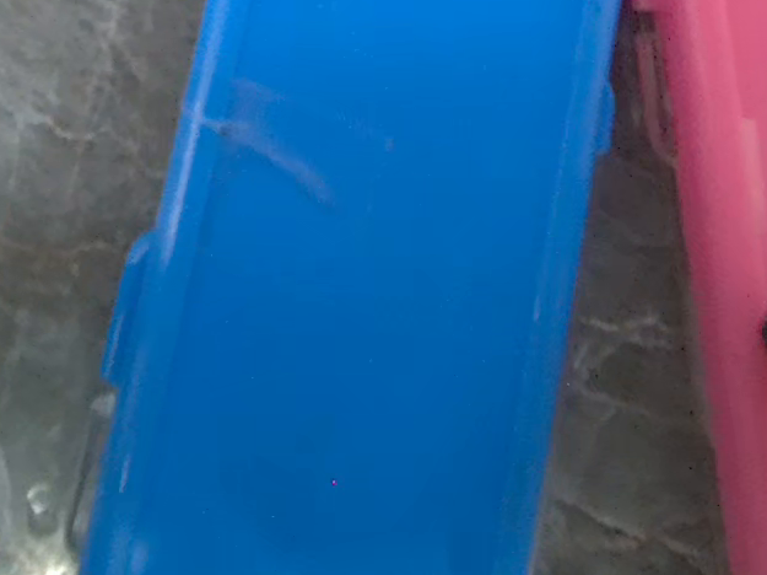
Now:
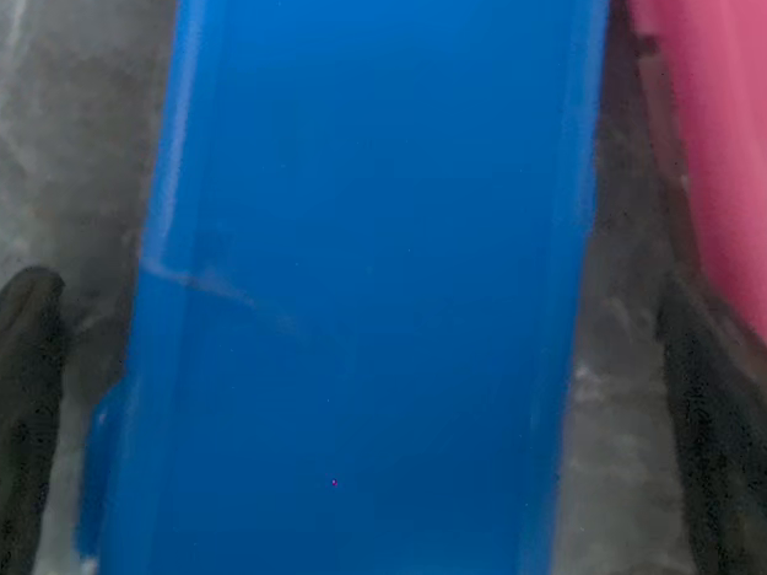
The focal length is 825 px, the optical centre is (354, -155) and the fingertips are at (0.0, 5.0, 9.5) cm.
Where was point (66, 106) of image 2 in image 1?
[175, 24]
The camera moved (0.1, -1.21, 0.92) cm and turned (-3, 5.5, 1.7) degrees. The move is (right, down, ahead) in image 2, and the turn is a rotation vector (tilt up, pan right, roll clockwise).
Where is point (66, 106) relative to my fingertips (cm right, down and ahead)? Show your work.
Same point in image 1: (175, 24)
Lens distortion: small
With the camera's turn undone = (175, 24) rotated by (3, -5.5, -1.7) degrees = (97, -10)
Disparity in y = -10 - 106 = -116 px
Pixels from centre = -10 - (-155) = 145 px
Depth = (focal length * move down - pixels from centre * move ahead) / disparity = (825 * (-1.21) - 145 * 0.92) / (-116) = (-998.25 - 133.4) / (-116) = -1131.65 / (-116) = 9.8 cm
Right of the camera ~ -3.4 cm
Down from the camera ~ 2.9 cm
From the fingertips = (right, down, depth) - fingertips = (-3.4, 2.9, 9.8) - (0.0, 5.0, 9.5) = (-3.4, -2.1, 0.3) cm
Between the fingers? no
